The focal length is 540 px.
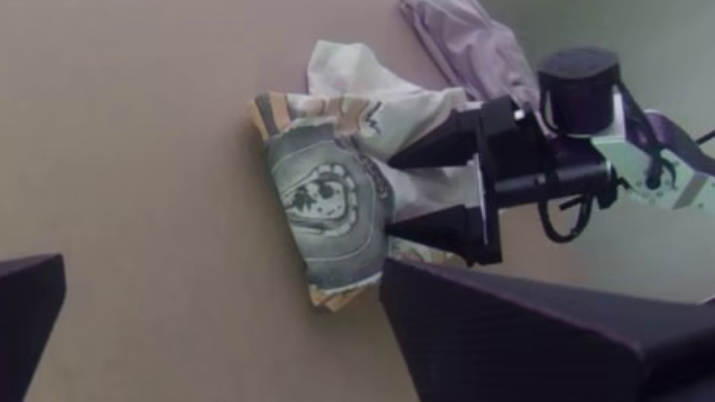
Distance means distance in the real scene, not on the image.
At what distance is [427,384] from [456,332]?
0.016 meters

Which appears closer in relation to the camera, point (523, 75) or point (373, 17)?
point (373, 17)

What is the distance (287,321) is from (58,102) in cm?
25.5

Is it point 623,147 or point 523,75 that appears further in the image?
point 523,75

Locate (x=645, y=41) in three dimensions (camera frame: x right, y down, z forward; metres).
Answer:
(1.082, -0.519, 1.707)

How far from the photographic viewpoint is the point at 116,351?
33.2cm

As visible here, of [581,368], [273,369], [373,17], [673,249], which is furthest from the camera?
[673,249]

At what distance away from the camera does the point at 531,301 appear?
0.074m

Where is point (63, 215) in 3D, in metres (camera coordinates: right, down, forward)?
(-0.201, 0.014, 0.334)

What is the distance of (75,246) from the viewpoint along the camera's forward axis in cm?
33.4

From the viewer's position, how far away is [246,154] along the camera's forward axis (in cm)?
46.9

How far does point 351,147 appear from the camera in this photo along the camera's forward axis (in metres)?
0.493

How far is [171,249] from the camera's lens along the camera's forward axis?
1.270ft

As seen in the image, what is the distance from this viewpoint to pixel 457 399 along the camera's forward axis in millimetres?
88

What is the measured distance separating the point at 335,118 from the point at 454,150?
12.1 centimetres

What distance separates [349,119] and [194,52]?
16.0 cm

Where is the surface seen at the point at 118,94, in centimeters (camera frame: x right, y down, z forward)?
(-19.0, -8.4, 39.5)

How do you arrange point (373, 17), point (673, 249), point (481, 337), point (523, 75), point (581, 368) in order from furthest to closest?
point (673, 249) > point (523, 75) > point (373, 17) > point (481, 337) > point (581, 368)

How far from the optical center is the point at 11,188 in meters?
0.312

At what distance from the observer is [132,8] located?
16.94 inches

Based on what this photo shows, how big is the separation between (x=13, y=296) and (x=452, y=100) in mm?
538

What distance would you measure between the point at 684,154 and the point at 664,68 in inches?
60.74
